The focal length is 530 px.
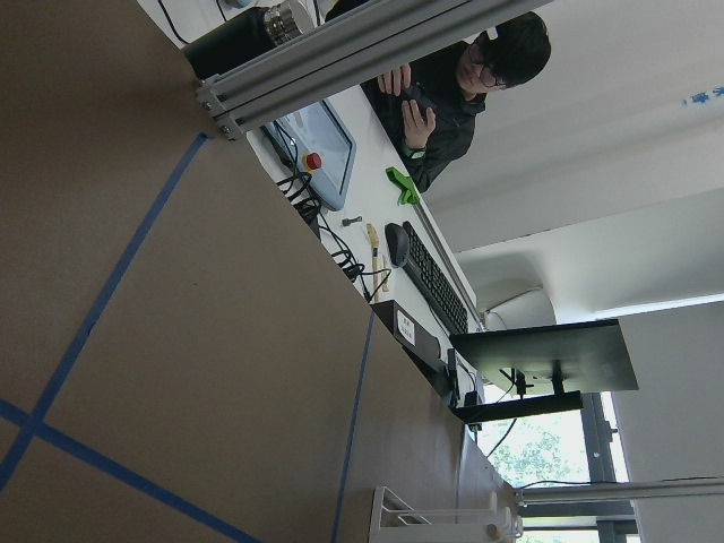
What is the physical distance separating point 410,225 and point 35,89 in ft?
3.355

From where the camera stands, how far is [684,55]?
233.1 cm

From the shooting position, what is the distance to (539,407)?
1175 millimetres

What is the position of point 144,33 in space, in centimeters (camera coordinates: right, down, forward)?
(-22.1, -24.5, 53.2)

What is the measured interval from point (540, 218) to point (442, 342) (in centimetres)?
119.0

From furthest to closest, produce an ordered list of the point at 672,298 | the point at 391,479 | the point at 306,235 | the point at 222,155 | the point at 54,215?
the point at 672,298 → the point at 391,479 → the point at 306,235 → the point at 222,155 → the point at 54,215

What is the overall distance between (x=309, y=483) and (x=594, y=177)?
2.164 meters

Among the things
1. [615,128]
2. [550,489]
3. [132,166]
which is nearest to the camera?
[132,166]

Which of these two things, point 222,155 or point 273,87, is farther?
point 222,155

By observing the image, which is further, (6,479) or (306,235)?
(306,235)

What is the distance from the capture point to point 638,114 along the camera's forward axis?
2.212 meters

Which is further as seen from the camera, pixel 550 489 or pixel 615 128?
pixel 615 128

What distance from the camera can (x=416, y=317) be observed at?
1295 mm

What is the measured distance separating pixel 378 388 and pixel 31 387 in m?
0.531

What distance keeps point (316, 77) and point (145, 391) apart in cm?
34.3

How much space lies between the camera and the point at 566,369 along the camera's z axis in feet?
3.789

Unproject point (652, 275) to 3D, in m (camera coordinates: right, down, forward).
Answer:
(1.334, 0.004, 2.421)

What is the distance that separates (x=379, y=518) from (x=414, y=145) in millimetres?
1014

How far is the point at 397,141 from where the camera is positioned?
148.7cm

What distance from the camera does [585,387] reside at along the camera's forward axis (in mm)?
1274

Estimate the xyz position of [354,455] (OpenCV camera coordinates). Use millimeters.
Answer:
(-11, 244, 710)

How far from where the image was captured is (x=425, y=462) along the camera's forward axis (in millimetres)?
909

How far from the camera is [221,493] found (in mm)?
489
